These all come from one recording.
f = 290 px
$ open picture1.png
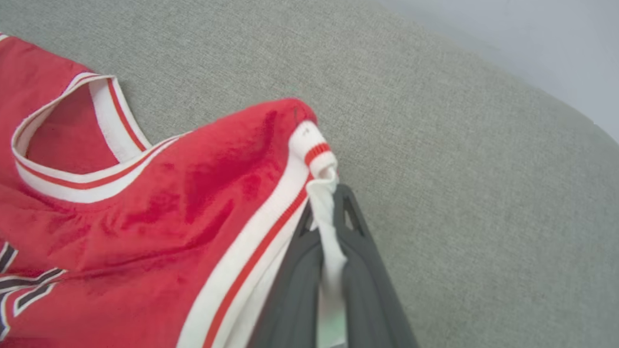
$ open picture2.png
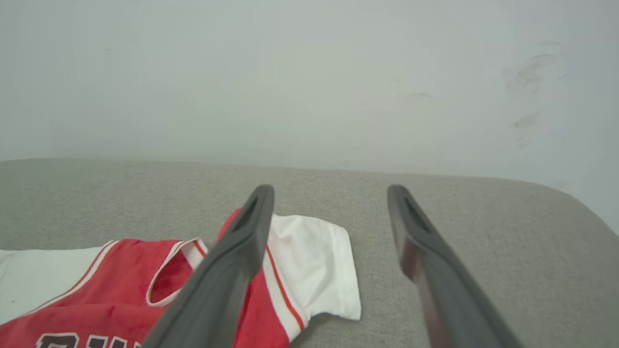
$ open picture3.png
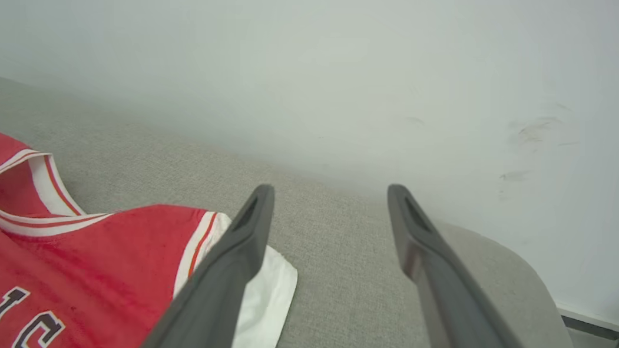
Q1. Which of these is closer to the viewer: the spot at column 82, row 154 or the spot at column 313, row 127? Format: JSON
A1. {"value": "spot at column 82, row 154"}

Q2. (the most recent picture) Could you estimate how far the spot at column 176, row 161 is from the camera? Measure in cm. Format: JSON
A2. {"value_cm": 39.5}

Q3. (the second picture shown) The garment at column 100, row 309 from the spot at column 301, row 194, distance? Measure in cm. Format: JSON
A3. {"value_cm": 23.5}

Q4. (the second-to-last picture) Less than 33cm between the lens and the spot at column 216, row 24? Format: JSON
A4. {"value": false}

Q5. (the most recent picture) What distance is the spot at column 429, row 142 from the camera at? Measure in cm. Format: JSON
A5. {"value_cm": 51.6}

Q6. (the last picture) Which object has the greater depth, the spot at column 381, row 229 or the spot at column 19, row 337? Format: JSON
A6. {"value": "spot at column 381, row 229"}

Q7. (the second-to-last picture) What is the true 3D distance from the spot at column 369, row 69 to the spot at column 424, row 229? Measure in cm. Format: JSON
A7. {"value_cm": 50.1}

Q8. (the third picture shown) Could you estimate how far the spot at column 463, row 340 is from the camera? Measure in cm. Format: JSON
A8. {"value_cm": 5.8}

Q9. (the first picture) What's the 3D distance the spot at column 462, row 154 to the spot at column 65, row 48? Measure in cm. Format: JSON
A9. {"value_cm": 30.9}

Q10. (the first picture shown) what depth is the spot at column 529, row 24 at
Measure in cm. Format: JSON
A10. {"value_cm": 36.3}

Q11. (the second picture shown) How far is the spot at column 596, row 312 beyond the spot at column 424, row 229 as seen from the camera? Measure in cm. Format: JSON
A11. {"value_cm": 13.1}

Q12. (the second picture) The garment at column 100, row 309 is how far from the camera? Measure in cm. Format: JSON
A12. {"value_cm": 21.3}

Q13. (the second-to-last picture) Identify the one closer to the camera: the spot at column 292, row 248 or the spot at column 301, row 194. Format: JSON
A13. {"value": "spot at column 292, row 248"}

